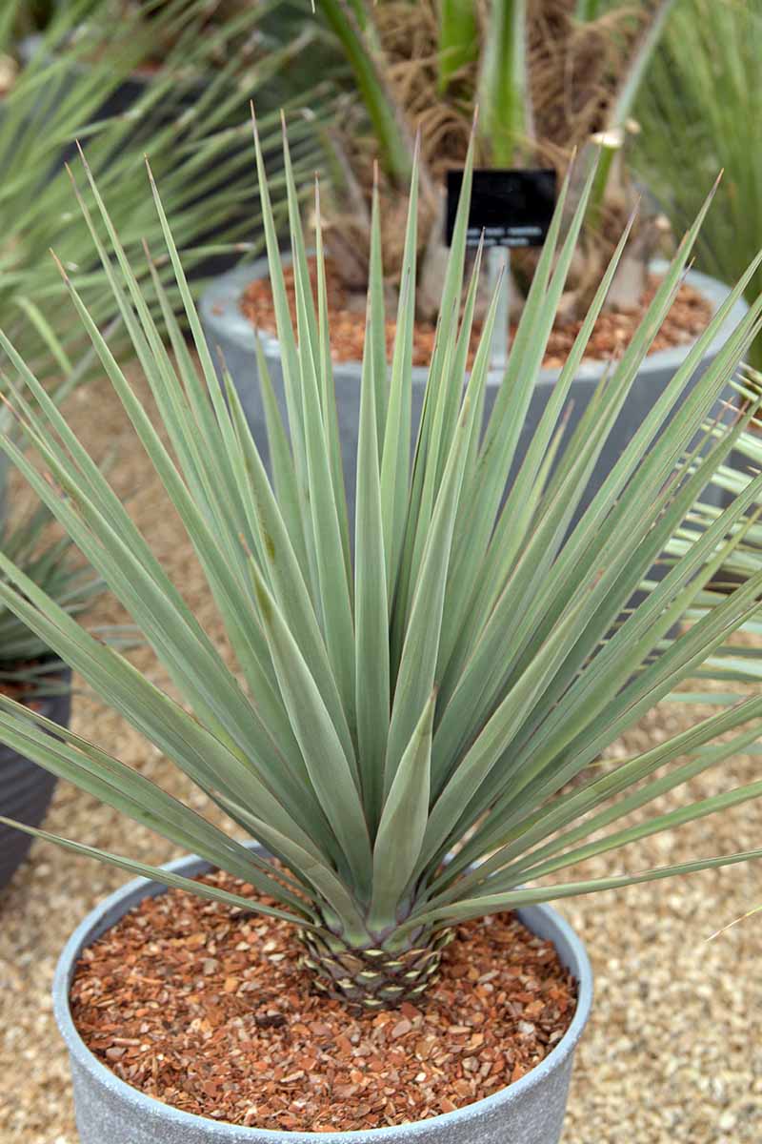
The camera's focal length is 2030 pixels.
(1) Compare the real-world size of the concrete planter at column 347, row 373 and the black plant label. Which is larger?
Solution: The concrete planter.
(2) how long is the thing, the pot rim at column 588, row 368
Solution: 63 cm.
